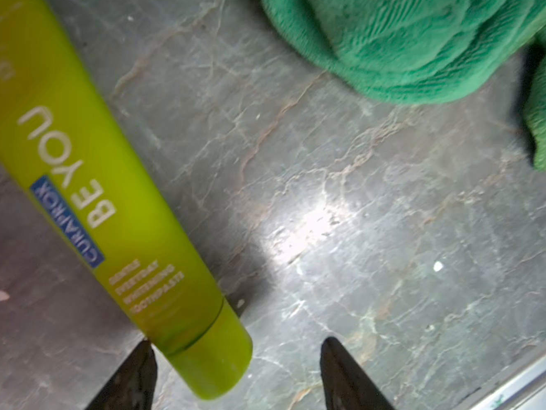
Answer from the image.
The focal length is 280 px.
**Question:** vertical distance from gripper axis to the toothpaste tube at (x=67, y=171) (gripper frame)? In m, please.
**Answer:** 0.053 up

**Question:** teleop check: sideways distance from claw to the toothpaste tube at (x=67, y=171)? In m, please.
**Answer:** 0.055 left

**Question:** After a 0.011 meters push forward along its pointing axis, is the end effector still shy of the toothpaste tube at (x=67, y=171)?
**Answer:** Yep.

